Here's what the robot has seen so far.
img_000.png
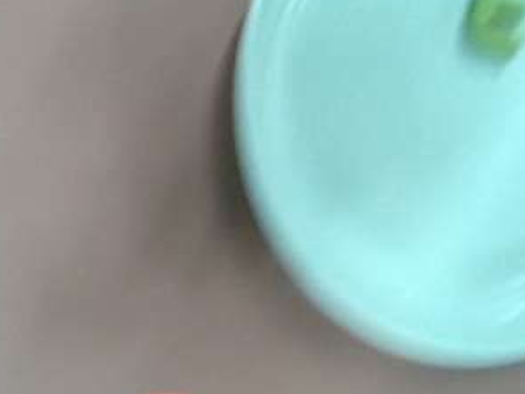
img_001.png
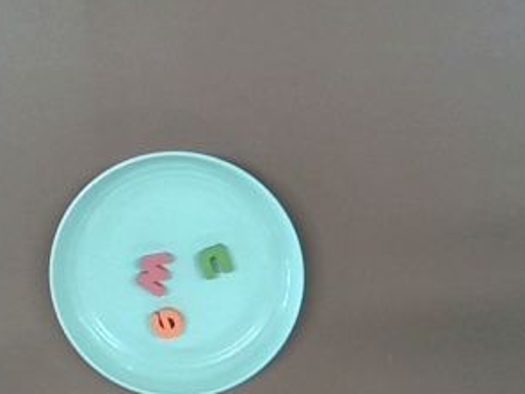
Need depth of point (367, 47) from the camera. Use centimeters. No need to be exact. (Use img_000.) 26 cm.
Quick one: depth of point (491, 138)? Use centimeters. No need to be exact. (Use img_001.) About 55 cm.
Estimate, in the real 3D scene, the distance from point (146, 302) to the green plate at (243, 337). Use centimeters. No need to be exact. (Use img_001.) Best guess: 8 cm.
